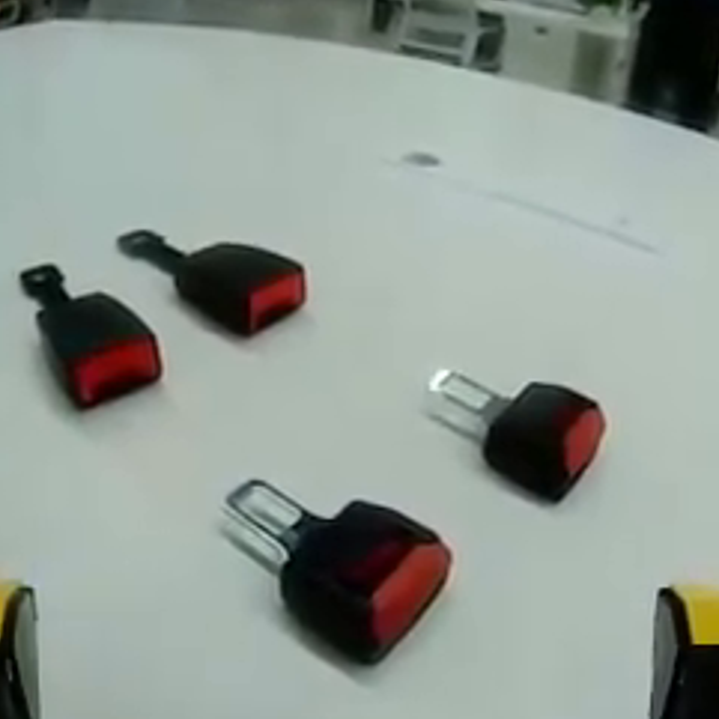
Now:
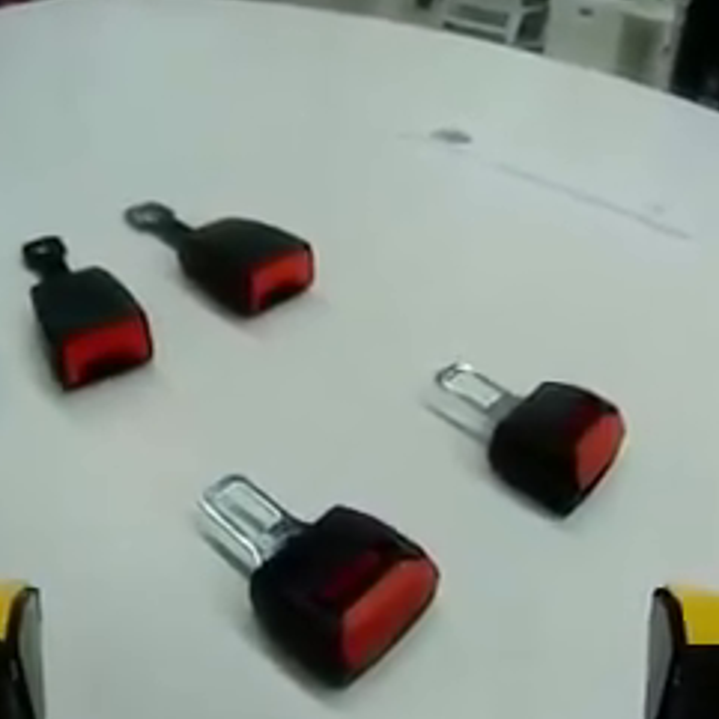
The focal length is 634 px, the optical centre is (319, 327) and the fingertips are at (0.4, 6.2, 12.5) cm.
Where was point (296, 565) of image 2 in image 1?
[322, 555]
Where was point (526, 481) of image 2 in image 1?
[520, 474]
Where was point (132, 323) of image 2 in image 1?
[141, 345]
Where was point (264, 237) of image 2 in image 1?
[258, 260]
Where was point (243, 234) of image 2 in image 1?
[237, 258]
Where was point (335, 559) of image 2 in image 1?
[358, 548]
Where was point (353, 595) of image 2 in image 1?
[379, 577]
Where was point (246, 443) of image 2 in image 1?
[257, 451]
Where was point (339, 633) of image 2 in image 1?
[369, 613]
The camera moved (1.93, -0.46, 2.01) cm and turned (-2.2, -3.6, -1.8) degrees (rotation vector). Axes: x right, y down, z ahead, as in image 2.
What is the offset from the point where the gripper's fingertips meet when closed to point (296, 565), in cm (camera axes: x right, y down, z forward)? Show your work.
In image 1: (322, 555)
Lens distortion: small
With the camera's turn undone = (322, 555) rotated by (2.2, 3.6, 1.8) degrees = (355, 529)
Parallax in x = 355 − 296 = 59 px
Pixels from centre = 355 − 319 = 36 px
Depth = (focal length × move right − pixels from centre × move ahead) ÷ parallax = (634 × 1.93 − 36 × 2.01) ÷ 59 = (1223.62 − 72.36) ÷ 59 = 1151.26 ÷ 59 = 19.5 cm
Right of the camera ≈ -0.7 cm
Down from the camera ≈ 7.7 cm
Offset = (right, down, depth) − fingertips = (-0.7, 7.7, 19.5) − (0.4, 6.2, 12.5) = (-1.1, 1.5, 7.0) cm
Between the fingers? no
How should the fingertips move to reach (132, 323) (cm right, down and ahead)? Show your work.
In image 1: (141, 345)
Lens distortion: small
With the camera's turn undone = (141, 345) rotated by (2.2, 3.6, 1.8) degrees = (183, 316)
Parallax in x = 183 − 132 = 51 px
Pixels from centre = 183 − 319 = -136 px
Depth = (focal length × move right − pixels from centre × move ahead) ÷ parallax = (634 × 1.93 − (-136) × 2.01) ÷ 51 = (1223.62 − (-273.36)) ÷ 51 = 1496.98 ÷ 51 = 29.4 cm
Right of the camera ≈ -9.0 cm
Down from the camera ≈ -0.2 cm
Offset = (right, down, depth) − fingertips = (-9.0, -0.2, 29.4) − (0.4, 6.2, 12.5) = (-9.4, -6.4, 16.9) cm
Between the fingers? no
